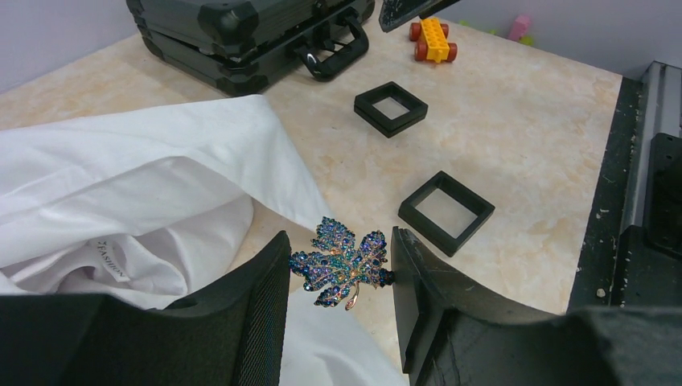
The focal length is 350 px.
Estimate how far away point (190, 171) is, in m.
0.220
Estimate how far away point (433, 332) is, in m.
0.083
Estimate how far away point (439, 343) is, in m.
0.078
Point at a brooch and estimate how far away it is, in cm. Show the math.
Position in the image: (342, 261)
Opposite edges: (304, 282), (383, 235)
Span in the image = √((383 - 304)² + (282 - 235)²) = 92 px
True span ≈ 3.7 cm
Depth = focal length × true span / span in the image = 350 × 3.7 / 92 = 14.1 cm
